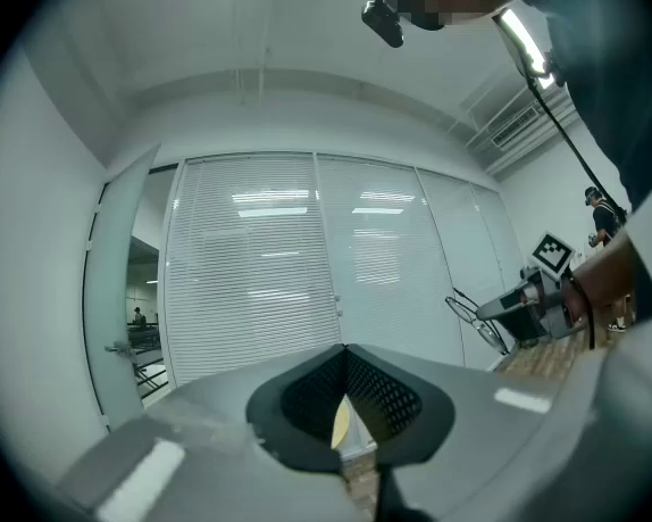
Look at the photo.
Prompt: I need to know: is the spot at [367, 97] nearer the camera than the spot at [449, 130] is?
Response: Yep

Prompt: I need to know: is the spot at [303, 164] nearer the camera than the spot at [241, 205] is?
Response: Nope

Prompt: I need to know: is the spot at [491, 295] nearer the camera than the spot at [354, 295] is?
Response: Nope

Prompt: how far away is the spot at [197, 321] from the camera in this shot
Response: 91 centimeters

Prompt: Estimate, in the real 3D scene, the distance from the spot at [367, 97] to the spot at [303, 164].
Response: 168 centimeters

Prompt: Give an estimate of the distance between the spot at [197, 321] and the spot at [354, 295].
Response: 104 centimeters

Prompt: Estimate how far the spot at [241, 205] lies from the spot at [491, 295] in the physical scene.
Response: 269 centimeters

